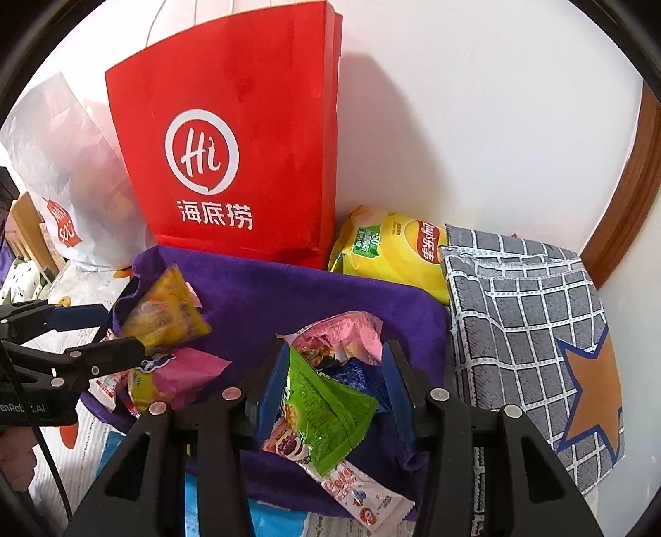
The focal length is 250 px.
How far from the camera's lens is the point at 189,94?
134 millimetres

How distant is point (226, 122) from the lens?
15.4cm

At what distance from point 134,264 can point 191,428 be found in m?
0.273

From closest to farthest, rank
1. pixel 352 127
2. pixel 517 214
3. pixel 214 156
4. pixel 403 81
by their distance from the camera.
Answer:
pixel 214 156 → pixel 403 81 → pixel 352 127 → pixel 517 214

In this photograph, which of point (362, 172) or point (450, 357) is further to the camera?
point (362, 172)

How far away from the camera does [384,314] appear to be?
244 mm

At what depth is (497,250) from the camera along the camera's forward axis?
0.258 metres

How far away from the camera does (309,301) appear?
0.257 m

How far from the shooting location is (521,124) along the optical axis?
0.198 meters

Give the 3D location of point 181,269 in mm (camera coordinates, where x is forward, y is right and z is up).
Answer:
(267, -186, 15)

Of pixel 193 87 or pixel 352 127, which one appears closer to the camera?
pixel 193 87

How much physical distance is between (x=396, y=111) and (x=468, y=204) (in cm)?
15.4

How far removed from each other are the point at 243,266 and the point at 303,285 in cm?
6.8

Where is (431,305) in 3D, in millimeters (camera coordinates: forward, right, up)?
(232, 92, -23)

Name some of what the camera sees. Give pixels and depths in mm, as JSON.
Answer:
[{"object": "grey fabric pouch", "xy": [528, 322], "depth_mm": 221}, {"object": "tall red paper bag", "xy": [244, 165], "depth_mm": 182}, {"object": "deep purple fleece cloth", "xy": [288, 298], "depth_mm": 259}, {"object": "bright green foil packet", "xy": [326, 413], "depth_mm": 142}, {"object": "yellow crisp bag", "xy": [393, 252], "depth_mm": 266}]

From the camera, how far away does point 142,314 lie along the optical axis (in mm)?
185

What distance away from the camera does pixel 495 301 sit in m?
0.237

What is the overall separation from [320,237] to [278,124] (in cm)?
11.1
